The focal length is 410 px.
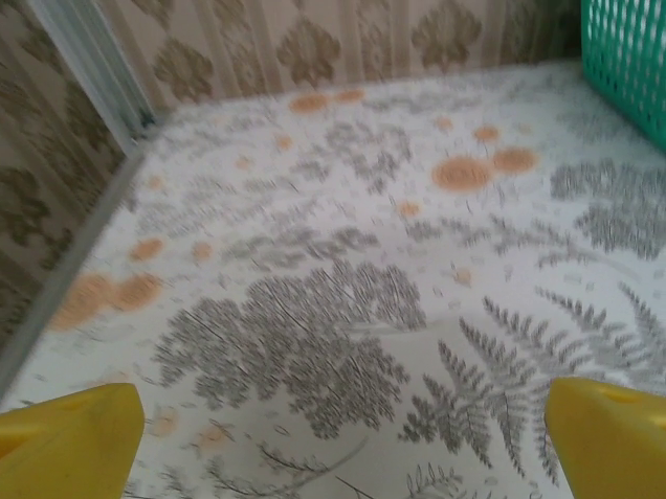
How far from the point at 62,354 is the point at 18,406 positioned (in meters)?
0.033

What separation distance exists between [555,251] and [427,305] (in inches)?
3.35

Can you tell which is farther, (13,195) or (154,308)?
(13,195)

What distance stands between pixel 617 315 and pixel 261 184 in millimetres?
252

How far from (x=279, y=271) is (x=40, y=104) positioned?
0.296 m

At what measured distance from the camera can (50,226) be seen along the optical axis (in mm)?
372

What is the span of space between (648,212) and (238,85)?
40.1 cm

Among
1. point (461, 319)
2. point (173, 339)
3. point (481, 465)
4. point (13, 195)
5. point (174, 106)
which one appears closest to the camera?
point (481, 465)

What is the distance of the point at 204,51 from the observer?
432mm

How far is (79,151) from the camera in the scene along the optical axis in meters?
0.412

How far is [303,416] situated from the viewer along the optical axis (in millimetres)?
198

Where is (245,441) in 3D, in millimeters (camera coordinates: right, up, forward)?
(-42, -92, 195)

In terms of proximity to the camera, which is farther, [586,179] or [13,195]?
[13,195]

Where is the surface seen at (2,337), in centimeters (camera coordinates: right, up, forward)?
(-26.0, -6.9, 31.9)

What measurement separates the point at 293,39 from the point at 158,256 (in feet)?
0.883

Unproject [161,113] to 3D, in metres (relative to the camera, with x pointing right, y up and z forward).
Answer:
(-0.203, 0.161, 0.481)

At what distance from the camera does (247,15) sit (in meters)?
0.404

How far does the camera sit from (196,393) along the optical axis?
0.215m

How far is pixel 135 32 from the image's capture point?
0.422 metres

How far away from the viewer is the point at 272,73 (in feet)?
1.463

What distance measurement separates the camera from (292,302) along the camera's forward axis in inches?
9.66

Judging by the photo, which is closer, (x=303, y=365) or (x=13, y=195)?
(x=303, y=365)

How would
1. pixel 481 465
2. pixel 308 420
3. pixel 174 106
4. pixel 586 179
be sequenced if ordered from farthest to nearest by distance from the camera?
pixel 174 106 > pixel 586 179 > pixel 308 420 > pixel 481 465
